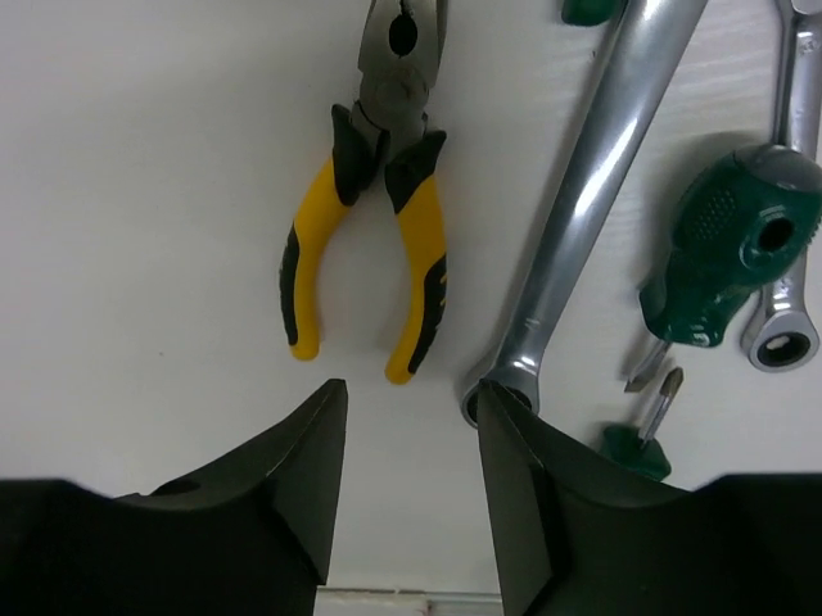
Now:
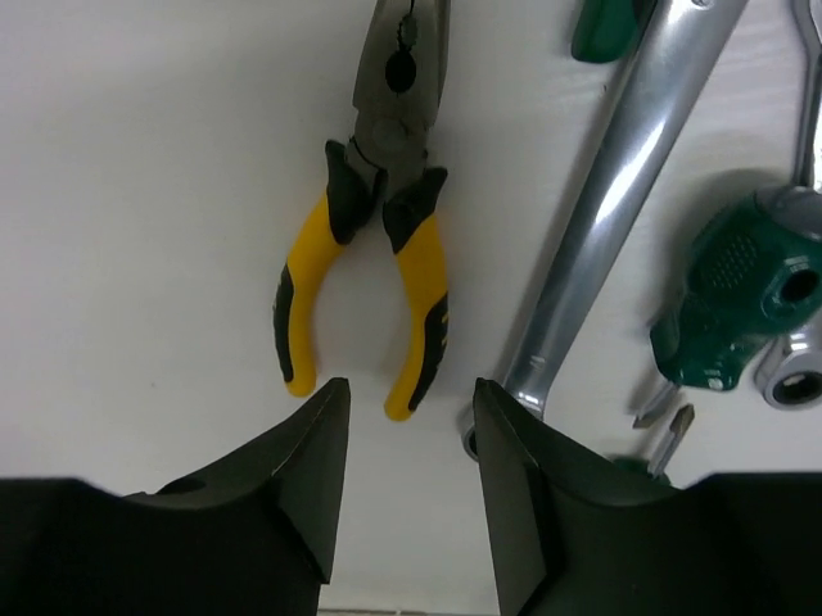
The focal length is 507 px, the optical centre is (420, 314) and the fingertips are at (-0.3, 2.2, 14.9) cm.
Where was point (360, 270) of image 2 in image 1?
[362, 233]
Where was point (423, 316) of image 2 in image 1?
[422, 275]
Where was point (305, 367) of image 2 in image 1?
[309, 333]
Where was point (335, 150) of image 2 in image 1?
[341, 114]
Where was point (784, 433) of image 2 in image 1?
[769, 396]
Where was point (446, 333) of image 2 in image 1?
[444, 294]
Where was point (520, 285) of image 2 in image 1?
[515, 248]
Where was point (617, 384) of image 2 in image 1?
[609, 349]
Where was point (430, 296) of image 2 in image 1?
[430, 255]
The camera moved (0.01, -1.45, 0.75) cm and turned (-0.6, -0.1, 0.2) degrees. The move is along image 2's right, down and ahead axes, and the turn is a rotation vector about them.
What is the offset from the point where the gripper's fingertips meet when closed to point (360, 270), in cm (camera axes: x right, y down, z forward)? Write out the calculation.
Match in image 1: (362, 233)
Lens distortion: small
Corrected for the turn = (362, 233) rotated by (0.6, 0.1, -0.2) degrees = (363, 228)
Shift in y = 228 - 270 = -42 px
Pixels from centre = 228 - 314 = -86 px
Depth = (focal length * move down - pixels from centre * move ahead) / shift = (507 * (-1.45) - (-86) * 0.75) / (-42) = (-735.15 - (-64.5)) / (-42) = -670.65 / (-42) = 16.0 cm
Right of the camera = (x - centre x) * depth / focal length = (360 - 420) * 16.0 / 507 = -1.9 cm
Down from the camera = (y - centre y) * depth / focal length = (270 - 314) * 16.0 / 507 = -1.4 cm
Offset = (right, down, depth) - fingertips = (-1.9, -1.4, 16.0) - (-0.3, 2.2, 14.9) = (-1.6, -3.6, 1.1) cm
If I closed now, would that point be between the fingertips? no
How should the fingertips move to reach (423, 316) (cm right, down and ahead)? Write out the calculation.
Match in image 1: (422, 275)
Lens distortion: small
Corrected for the turn = (422, 275) rotated by (0.6, 0.1, -0.2) degrees = (423, 270)
Shift in y = 270 - 316 = -46 px
Pixels from centre = 270 - 314 = -44 px
Depth = (focal length * move down - pixels from centre * move ahead) / shift = (507 * (-1.45) - (-44) * 0.75) / (-46) = (-735.15 - (-33)) / (-46) = -702.15 / (-46) = 15.3 cm
Right of the camera = (x - centre x) * depth / focal length = (423 - 420) * 15.3 / 507 = 0.1 cm
Down from the camera = (y - centre y) * depth / focal length = (316 - 314) * 15.3 / 507 = 0.1 cm
Offset = (right, down, depth) - fingertips = (0.1, 0.1, 15.3) - (-0.3, 2.2, 14.9) = (0.4, -2.1, 0.4) cm
If I closed now, would that point be between the fingertips? no
